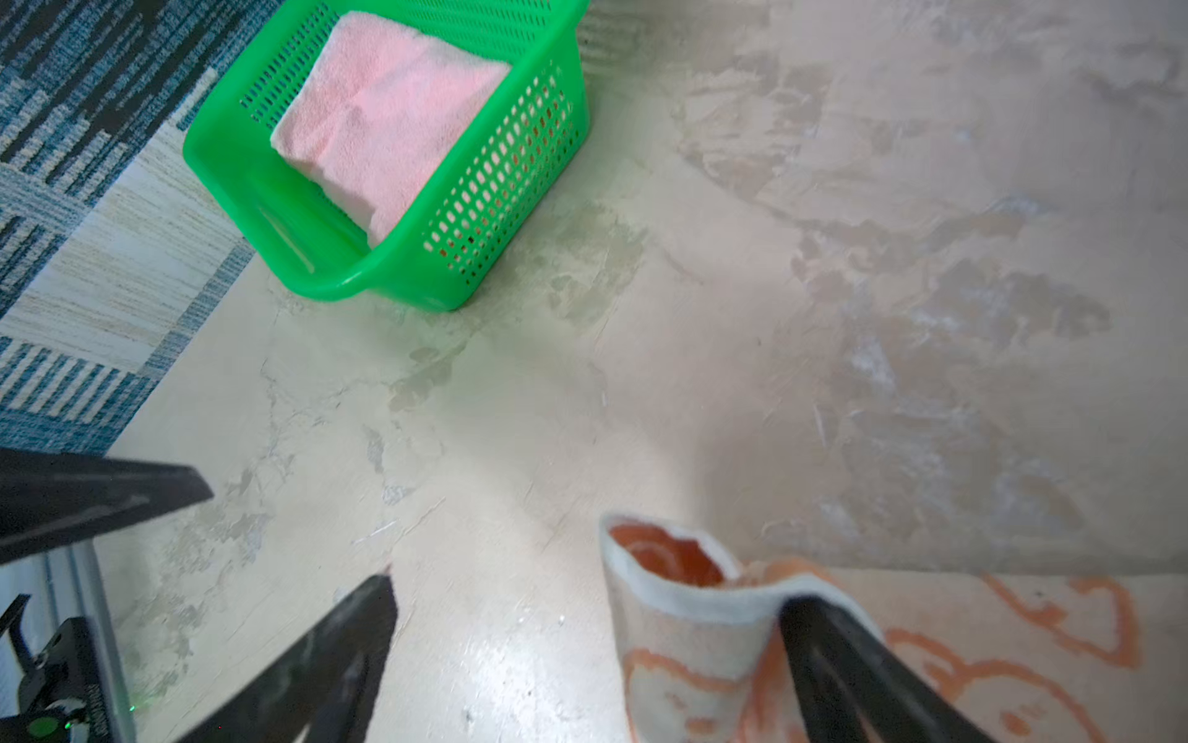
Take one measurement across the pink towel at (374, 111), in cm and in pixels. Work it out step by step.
True size ~ 17.3 cm
Endpoints: (321, 185), (430, 36)
Apparent size = sqrt((430 - 321)**2 + (185 - 36)**2) = 185 px
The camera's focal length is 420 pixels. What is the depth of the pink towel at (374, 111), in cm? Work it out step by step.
Distance = focal length * true size / apparent size = 420 * 17.3 / 185 = 39.3 cm
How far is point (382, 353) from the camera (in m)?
0.338
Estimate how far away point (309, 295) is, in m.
0.235
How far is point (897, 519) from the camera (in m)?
0.183
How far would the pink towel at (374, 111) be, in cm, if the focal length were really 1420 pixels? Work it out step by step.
Distance = focal length * true size / apparent size = 1420 * 17.3 / 185 = 132.8 cm
